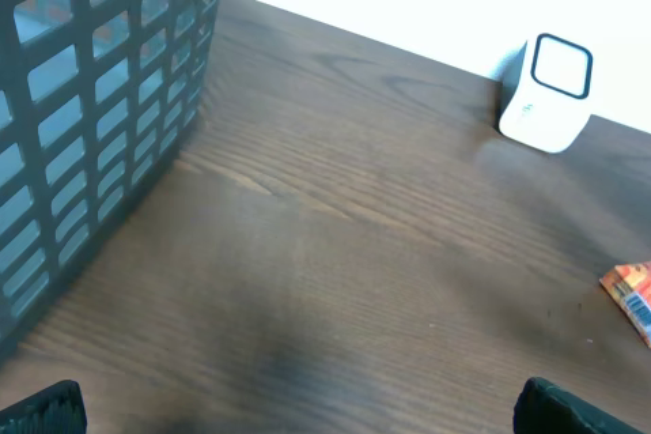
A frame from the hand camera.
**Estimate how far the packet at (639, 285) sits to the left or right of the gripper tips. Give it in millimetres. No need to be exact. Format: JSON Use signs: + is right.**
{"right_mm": 289}

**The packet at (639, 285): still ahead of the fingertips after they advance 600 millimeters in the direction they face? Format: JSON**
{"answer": false}

